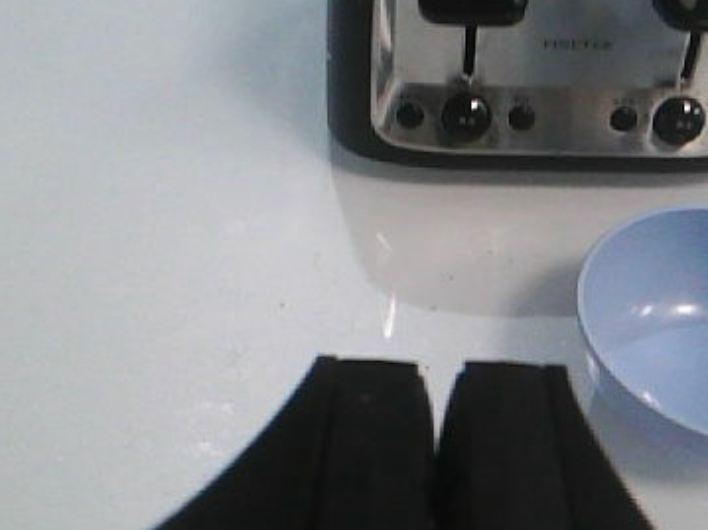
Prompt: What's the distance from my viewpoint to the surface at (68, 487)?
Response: About 42.0 cm

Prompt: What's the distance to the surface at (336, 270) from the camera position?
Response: About 49.9 cm

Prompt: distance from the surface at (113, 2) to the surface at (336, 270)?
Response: About 30.4 cm

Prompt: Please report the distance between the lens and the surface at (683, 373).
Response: About 44.6 cm

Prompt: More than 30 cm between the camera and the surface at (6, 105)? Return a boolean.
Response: True

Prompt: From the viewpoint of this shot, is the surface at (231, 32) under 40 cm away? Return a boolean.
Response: False

